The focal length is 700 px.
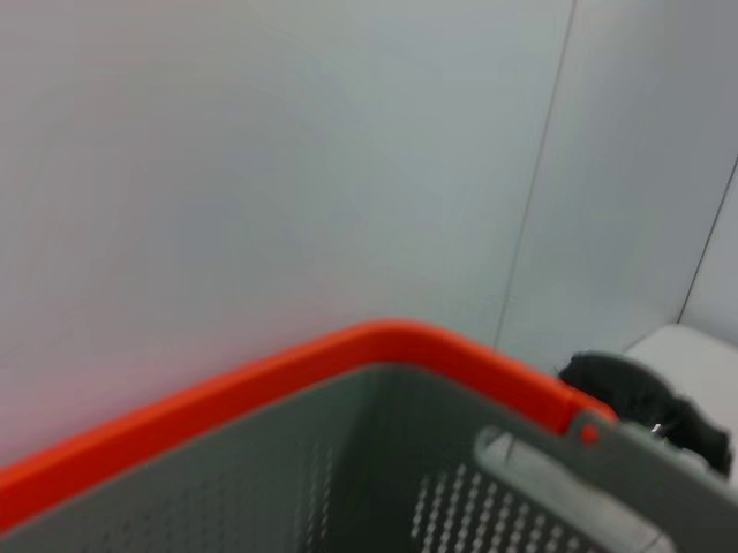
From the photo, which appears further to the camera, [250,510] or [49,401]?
[250,510]

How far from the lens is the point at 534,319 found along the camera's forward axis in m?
0.59

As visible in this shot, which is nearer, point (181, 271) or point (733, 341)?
point (181, 271)

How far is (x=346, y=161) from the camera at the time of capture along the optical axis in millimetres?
362

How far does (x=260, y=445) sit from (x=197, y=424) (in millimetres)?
46

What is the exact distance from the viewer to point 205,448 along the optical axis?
33.5cm

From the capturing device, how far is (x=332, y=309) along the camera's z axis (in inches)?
15.92

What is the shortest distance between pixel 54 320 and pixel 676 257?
0.67 m

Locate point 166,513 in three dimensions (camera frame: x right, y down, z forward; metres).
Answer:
(-0.092, 0.110, 0.334)

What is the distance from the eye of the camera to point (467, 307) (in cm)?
50.7

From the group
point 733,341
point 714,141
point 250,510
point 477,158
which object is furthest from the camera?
point 733,341

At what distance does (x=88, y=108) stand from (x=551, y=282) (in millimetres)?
419

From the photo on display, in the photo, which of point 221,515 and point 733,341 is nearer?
point 221,515

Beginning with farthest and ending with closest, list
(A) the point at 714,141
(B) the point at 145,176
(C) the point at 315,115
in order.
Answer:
(A) the point at 714,141
(C) the point at 315,115
(B) the point at 145,176

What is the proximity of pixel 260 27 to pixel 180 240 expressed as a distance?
97mm

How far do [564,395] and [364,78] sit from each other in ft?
0.61

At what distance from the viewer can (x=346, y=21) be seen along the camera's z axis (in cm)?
32.5

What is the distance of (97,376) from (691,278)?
28.15 inches

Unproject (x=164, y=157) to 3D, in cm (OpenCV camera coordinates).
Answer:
(-8.1, -5.1, 29.0)

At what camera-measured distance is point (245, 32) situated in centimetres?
29.2

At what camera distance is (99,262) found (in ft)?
0.95

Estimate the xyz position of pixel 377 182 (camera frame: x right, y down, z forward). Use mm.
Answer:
(9, -55, 386)

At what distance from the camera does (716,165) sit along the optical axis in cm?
72.9
